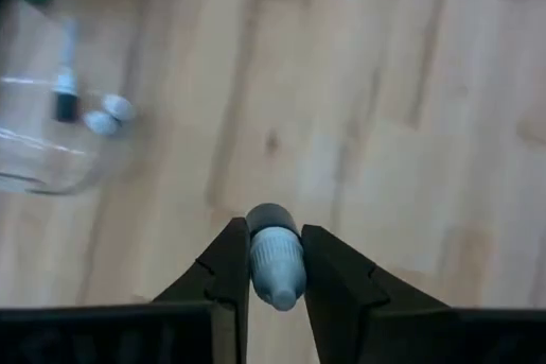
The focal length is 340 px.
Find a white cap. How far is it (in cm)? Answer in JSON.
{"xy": [277, 250], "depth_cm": 9.5}
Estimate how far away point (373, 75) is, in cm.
31.4
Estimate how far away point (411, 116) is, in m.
0.312
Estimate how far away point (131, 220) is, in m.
0.313
